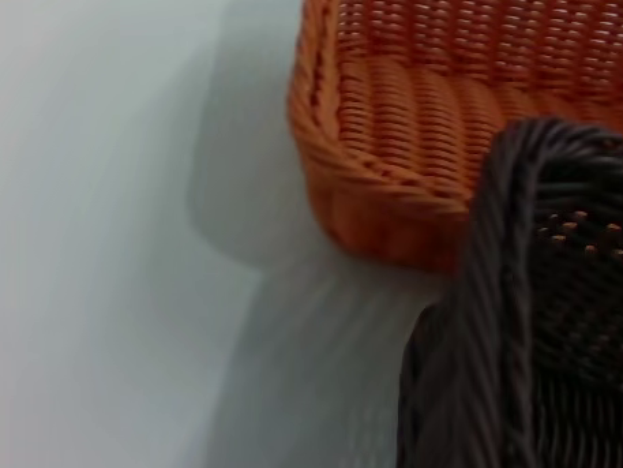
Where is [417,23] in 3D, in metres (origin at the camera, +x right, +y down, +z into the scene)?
(0.058, -0.116, 0.456)

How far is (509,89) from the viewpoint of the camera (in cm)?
47.2

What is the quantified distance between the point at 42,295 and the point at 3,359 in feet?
0.10

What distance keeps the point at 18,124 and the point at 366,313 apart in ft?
0.60

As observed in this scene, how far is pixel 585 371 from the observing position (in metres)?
0.35

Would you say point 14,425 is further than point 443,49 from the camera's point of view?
No

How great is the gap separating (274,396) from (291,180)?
0.372 feet

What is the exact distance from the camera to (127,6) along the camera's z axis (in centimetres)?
45.1

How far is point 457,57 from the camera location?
0.47 metres

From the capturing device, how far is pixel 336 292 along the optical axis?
0.37 m

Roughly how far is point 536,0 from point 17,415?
331 millimetres

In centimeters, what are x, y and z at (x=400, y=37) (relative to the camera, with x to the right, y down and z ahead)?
(4.9, -10.9, 45.9)

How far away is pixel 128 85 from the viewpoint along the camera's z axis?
41.6cm

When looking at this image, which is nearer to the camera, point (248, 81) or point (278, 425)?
point (278, 425)

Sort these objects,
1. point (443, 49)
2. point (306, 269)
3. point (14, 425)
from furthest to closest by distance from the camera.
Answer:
1. point (443, 49)
2. point (306, 269)
3. point (14, 425)

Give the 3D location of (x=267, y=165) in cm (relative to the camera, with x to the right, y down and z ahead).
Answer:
(-2.1, -3.3, 40.4)

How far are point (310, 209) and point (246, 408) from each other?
10.6 centimetres

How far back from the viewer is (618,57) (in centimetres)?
46.9

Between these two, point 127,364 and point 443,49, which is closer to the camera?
point 127,364

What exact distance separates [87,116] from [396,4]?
17.6 centimetres

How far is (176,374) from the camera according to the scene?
331 millimetres

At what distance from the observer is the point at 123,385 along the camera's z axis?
12.75 inches

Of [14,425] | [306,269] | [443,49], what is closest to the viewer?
[14,425]
